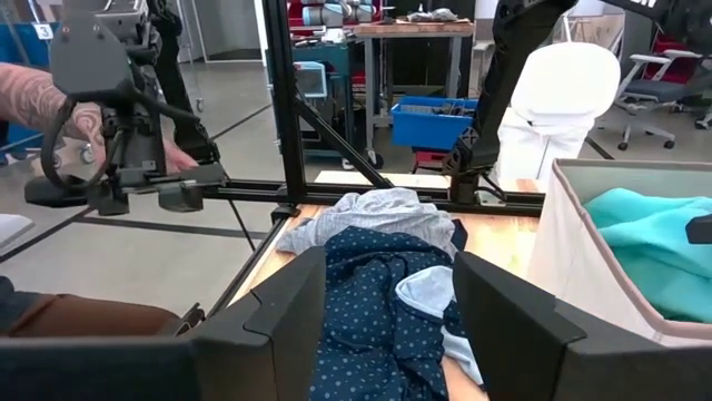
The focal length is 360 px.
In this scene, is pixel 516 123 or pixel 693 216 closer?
pixel 693 216

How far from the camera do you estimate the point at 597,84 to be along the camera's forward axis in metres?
1.544

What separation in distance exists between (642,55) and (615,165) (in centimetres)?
356.3

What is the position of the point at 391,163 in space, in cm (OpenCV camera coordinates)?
(26.5, -31.6, 284.5)

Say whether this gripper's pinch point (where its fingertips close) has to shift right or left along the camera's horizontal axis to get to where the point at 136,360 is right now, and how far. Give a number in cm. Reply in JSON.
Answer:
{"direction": "left", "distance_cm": 3.2}

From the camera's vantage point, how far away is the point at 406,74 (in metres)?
3.402

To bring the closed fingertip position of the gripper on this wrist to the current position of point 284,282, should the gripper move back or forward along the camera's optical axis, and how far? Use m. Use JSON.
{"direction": "back", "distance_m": 0.029}

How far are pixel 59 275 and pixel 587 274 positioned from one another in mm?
2291

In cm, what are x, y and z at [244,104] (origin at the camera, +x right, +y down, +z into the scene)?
(-146.3, -128.1, 465.1)

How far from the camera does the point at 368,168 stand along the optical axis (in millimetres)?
763

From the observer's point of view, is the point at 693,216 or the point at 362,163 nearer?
the point at 693,216

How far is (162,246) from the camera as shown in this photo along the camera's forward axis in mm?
2008

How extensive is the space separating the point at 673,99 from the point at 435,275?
3702 millimetres

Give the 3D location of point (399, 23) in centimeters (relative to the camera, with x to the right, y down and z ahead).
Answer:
(29.7, -125.2, 250.8)

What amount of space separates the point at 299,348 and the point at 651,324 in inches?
10.24

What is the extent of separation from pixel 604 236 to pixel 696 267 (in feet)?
0.234

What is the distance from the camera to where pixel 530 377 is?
0.068 metres

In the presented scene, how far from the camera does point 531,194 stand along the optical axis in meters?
0.782

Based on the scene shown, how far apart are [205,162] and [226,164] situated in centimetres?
232.3

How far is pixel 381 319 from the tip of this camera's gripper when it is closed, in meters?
0.295

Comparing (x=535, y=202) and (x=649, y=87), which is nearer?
(x=535, y=202)

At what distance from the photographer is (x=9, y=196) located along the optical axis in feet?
8.227

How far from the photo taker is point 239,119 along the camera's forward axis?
159.79 inches

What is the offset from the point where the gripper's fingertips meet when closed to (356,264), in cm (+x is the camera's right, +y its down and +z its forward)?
(-1.2, 6.1, 36.4)

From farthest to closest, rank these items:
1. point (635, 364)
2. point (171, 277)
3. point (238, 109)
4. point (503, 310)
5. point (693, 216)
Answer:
point (238, 109) > point (171, 277) > point (693, 216) > point (503, 310) > point (635, 364)

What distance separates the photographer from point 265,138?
3.534m

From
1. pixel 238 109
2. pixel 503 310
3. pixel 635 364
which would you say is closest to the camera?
pixel 635 364
